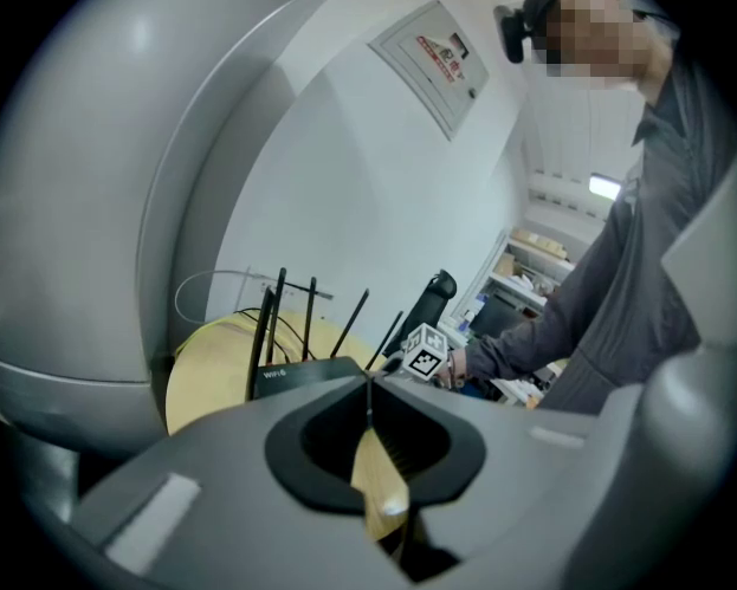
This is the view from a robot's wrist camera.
is the router at x=302, y=371 closer than 0.4m to the camera
Write 1 for yes and 0 for no.

1

Depth reading at pixel x=381, y=199 (m)? A rough figure will do.

0.5

Please compute the straight-line distance between the router at x=302, y=371 and pixel x=495, y=246. [m] A rough figure will do.

1.9

I'd like the distance from the camera to pixel x=505, y=198. [m] A rough figure will do.

1.2

By how much does the camera's distance to pixel x=489, y=281 exceed its distance to pixel x=409, y=361 (m)? A rough figure will do.

1.3

What is the Euclidean distance between pixel x=505, y=198 and pixel x=409, y=361 (m)? A rough figure will do.

1.8

Pixel x=504, y=265 is how far from the camera (m)? A rough figure will do.

1.5

